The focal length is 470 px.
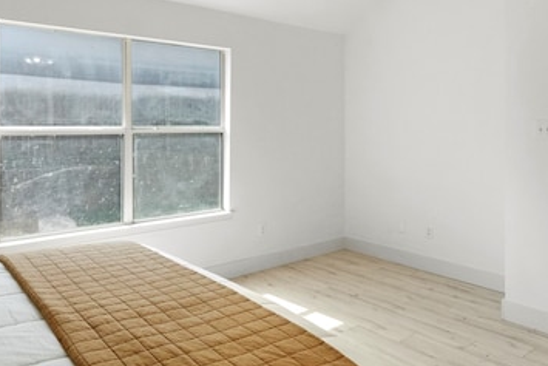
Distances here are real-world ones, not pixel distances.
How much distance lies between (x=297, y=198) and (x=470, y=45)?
7.28 ft

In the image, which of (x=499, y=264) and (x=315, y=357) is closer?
(x=315, y=357)

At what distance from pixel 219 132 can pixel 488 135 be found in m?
2.39

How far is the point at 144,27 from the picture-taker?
372 centimetres

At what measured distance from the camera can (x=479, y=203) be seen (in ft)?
13.4

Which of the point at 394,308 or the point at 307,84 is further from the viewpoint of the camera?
the point at 307,84

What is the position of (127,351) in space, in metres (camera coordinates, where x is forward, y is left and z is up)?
(1.46, 0.43, -0.49)

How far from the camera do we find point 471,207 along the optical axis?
4143 millimetres

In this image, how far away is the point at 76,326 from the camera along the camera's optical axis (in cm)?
161

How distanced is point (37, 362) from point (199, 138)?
9.79 ft

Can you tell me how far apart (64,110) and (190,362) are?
2.77 meters

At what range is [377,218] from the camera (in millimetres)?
4974

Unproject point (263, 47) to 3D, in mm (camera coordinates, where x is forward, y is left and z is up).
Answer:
(4445, 102, 1335)

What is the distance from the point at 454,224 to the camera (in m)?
4.28

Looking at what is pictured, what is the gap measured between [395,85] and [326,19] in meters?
1.00

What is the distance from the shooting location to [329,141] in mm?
5134

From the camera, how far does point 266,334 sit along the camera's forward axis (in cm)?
158

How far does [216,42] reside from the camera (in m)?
4.14

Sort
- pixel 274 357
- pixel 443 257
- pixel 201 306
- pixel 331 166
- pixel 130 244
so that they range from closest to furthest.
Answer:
pixel 274 357 < pixel 201 306 < pixel 130 244 < pixel 443 257 < pixel 331 166

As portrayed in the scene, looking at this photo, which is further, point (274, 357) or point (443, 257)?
point (443, 257)

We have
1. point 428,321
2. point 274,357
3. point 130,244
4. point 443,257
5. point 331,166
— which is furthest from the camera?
point 331,166

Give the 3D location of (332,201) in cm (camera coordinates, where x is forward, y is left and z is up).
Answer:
(522, -66, -19)

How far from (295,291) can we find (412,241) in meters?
1.36
